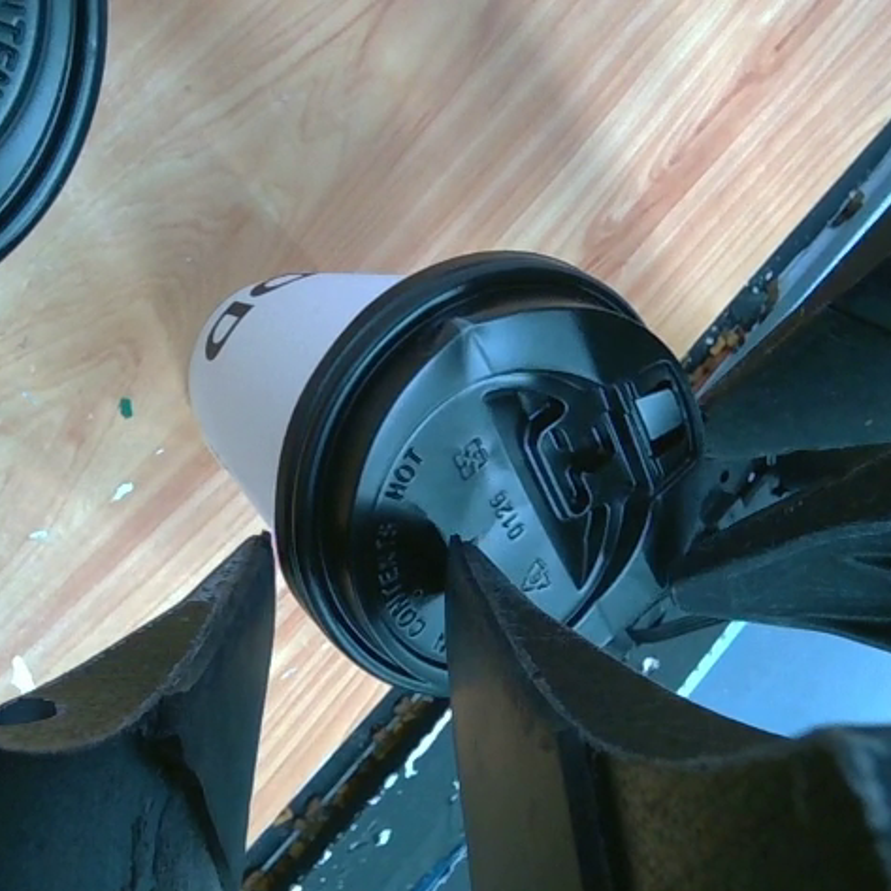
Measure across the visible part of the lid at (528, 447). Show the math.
Real span: about 8.3 cm
Endpoints: (281, 535), (688, 392)
Span in pixels = sqrt((688 - 281)^2 + (535 - 392)^2) = 431 px
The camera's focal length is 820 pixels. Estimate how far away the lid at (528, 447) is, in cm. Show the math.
Depth = focal length * real span / span in pixels = 820 * 8.3 / 431 = 15.8 cm
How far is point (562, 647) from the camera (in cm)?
9.6
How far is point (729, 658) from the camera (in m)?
0.43
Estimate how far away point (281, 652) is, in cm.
28.6
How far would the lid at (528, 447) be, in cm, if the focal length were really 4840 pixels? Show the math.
Depth = focal length * real span / span in pixels = 4840 * 8.3 / 431 = 93.2 cm
